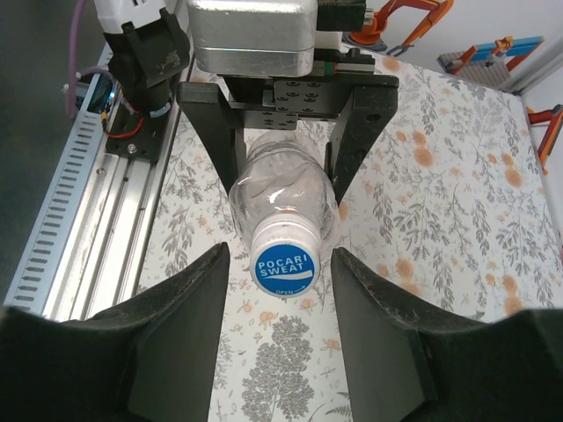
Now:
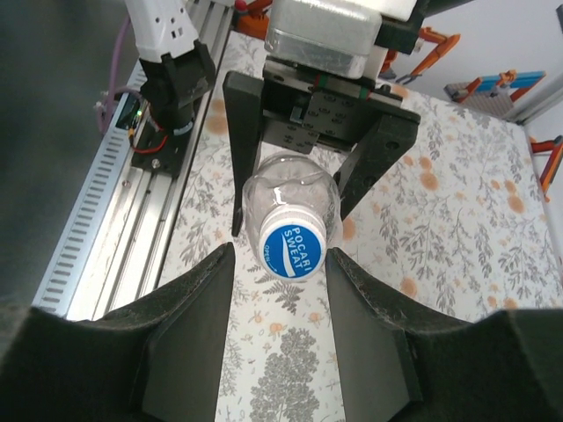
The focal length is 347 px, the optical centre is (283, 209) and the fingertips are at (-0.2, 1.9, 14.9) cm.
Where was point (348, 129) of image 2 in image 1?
[325, 104]
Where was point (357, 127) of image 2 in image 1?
[333, 101]
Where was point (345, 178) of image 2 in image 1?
[334, 155]
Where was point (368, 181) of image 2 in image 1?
[358, 154]
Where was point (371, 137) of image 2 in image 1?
[350, 112]
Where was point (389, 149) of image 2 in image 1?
[370, 121]
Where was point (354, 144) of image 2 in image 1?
[337, 114]
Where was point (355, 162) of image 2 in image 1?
[340, 138]
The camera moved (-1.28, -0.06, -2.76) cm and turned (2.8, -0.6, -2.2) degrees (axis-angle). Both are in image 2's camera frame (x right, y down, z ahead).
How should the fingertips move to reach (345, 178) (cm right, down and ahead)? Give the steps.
In image 1: (334, 155)
Lens distortion: small
Corrected for the turn = (334, 155) rotated by (-2.8, 0.6, 2.2) degrees = (339, 174)
Disparity in x = 339 - 345 = -6 px, too small to triangulate
Depth ~ 22.9 cm
Right of the camera = (x - centre x) * depth / focal length = (345 - 283) * 22.9 / 347 = 4.1 cm
Down from the camera = (y - centre y) * depth / focal length = (178 - 209) * 22.9 / 347 = -2.0 cm
Offset = (right, down, depth) - fingertips = (4.1, -2.0, 22.9) - (-0.2, 1.9, 14.9) = (4.3, -3.9, 8.0) cm
If I closed now, would that point be between the fingertips? no
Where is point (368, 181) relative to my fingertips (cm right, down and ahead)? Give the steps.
In image 1: (358, 154)
Lens distortion: small
Corrected for the turn = (358, 154) rotated by (-2.8, 0.6, 2.2) degrees = (363, 174)
Disparity in y = 174 - 181 = -7 px, too small to triangulate
Depth ~ 21.9 cm
Right of the camera = (x - centre x) * depth / focal length = (368 - 283) * 21.9 / 347 = 5.4 cm
Down from the camera = (y - centre y) * depth / focal length = (181 - 209) * 21.9 / 347 = -1.8 cm
Offset = (right, down, depth) - fingertips = (5.4, -1.8, 21.9) - (-0.2, 1.9, 14.9) = (5.6, -3.7, 7.0) cm
If I closed now, would that point be between the fingertips? no
